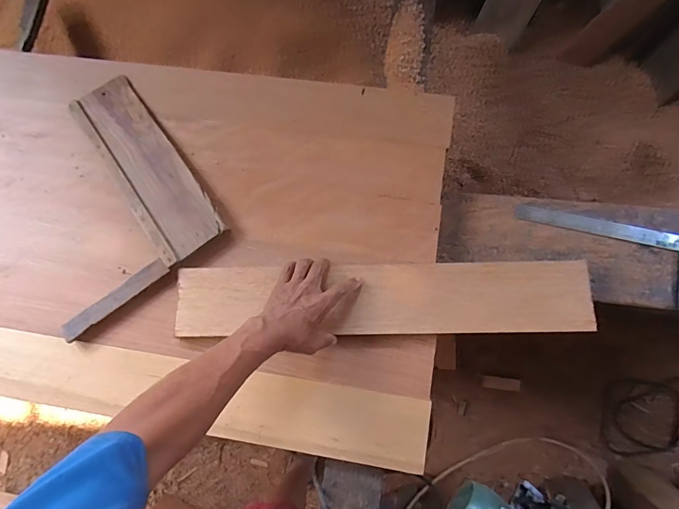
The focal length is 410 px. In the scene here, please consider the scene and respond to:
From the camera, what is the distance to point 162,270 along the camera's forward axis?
0.660 meters

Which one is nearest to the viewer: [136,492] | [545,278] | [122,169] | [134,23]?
[136,492]

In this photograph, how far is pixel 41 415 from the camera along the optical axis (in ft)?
4.360

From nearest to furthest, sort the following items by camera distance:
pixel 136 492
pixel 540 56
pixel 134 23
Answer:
pixel 136 492
pixel 134 23
pixel 540 56

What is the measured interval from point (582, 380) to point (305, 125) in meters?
1.060

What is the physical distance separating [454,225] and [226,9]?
0.686 m

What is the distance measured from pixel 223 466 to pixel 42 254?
0.825 meters

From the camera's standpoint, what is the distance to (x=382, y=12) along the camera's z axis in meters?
0.971

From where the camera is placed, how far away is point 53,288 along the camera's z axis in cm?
68.9

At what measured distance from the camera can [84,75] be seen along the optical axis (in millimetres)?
785

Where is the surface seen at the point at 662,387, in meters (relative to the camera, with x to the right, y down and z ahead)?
(0.933, 0.385, 1.197)

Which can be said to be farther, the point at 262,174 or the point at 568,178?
the point at 568,178

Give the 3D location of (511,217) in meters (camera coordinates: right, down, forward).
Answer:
(0.300, -0.064, 0.723)

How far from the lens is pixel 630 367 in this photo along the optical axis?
47.63 inches

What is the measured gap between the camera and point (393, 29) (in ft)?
2.608

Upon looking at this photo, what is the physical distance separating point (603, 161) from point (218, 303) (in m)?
0.964

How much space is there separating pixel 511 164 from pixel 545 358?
0.583 meters

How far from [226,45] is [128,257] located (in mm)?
532

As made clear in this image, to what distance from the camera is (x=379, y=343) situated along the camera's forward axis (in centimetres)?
63.3

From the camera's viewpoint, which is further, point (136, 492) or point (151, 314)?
point (151, 314)

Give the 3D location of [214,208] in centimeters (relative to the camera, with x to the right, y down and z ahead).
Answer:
(-20.7, -7.7, 68.3)

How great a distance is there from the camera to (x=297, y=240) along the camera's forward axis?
69.0 cm

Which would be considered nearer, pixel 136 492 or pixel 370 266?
pixel 136 492
